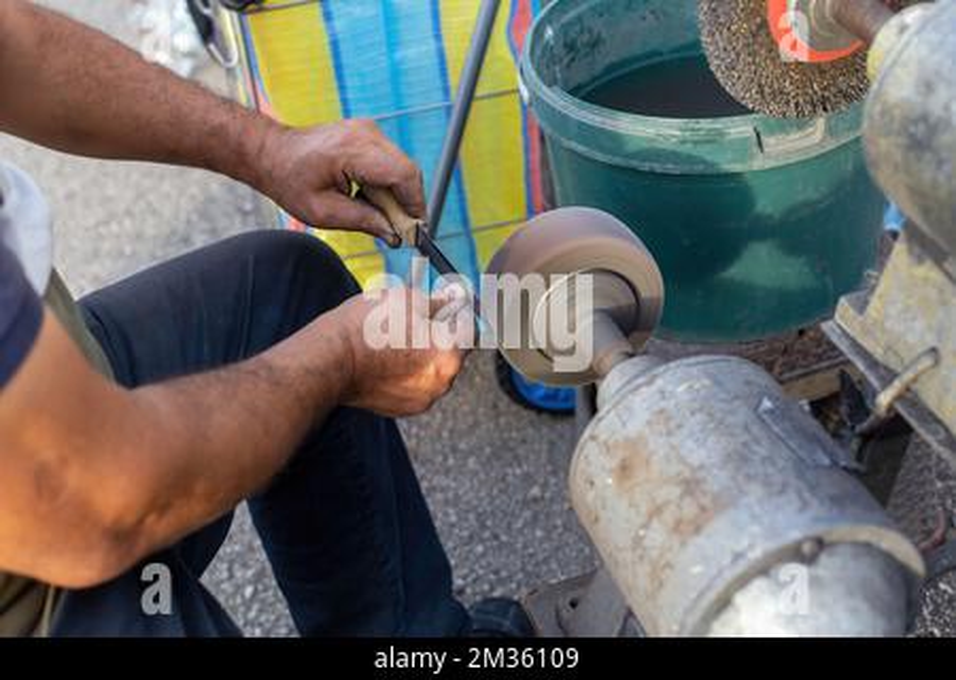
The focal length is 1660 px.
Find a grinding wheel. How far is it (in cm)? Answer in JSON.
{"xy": [572, 260], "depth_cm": 122.1}
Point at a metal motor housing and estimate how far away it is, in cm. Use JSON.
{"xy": [733, 506], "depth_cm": 98.0}
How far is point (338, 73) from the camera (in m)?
1.627
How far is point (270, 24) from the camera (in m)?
1.575
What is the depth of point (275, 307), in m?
1.337
